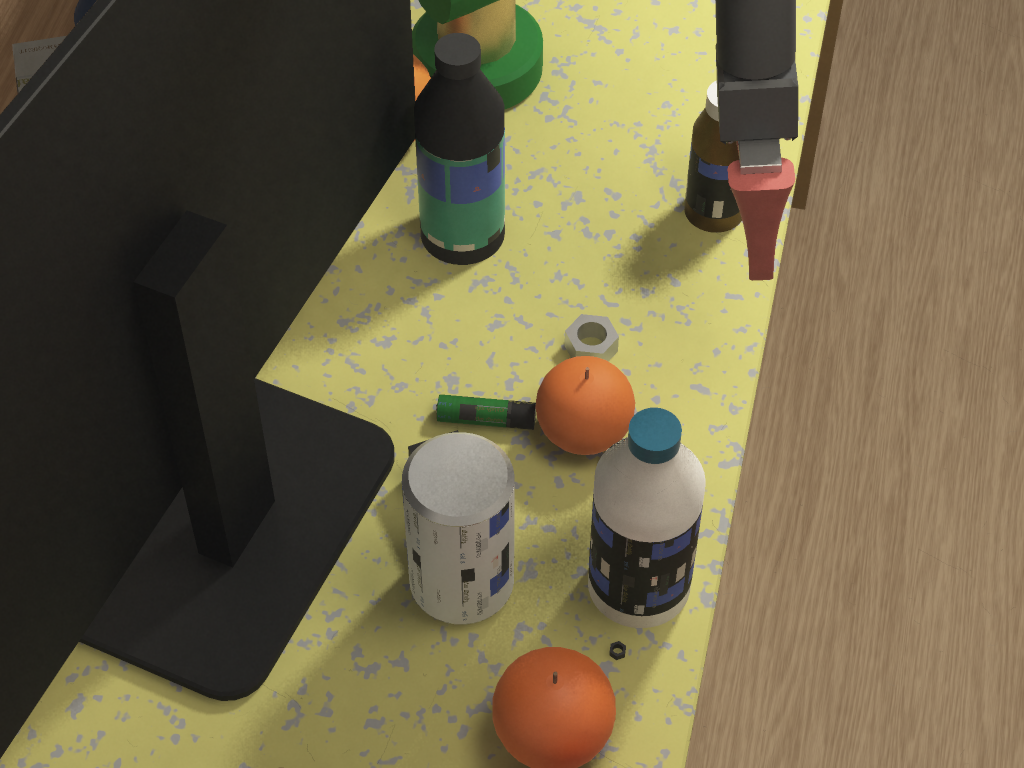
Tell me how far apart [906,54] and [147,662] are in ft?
5.656

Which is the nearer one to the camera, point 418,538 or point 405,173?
point 418,538

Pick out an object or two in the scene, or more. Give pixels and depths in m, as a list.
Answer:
- battery (486, 412): 1.307 m
- nut (594, 330): 1.358 m

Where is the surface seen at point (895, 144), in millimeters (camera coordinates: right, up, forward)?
(492, 308, 2533)

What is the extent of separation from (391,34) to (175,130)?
27.0 cm

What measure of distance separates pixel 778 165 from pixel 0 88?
1.038 metres

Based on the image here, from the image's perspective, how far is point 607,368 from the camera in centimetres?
127.9

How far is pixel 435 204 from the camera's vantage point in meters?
1.360

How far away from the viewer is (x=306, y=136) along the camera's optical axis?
1183 millimetres

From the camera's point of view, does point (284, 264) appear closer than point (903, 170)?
Yes

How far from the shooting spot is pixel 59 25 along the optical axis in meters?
2.031

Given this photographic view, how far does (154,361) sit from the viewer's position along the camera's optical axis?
1.086 m

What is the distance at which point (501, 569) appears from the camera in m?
1.195

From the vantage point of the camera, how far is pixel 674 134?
148.0 cm

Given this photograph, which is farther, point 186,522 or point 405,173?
point 405,173

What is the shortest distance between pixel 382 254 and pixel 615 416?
0.241 metres

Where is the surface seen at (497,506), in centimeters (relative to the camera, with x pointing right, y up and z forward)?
(-0.8, -7.1, 113.9)

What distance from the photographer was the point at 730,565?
2.159 metres
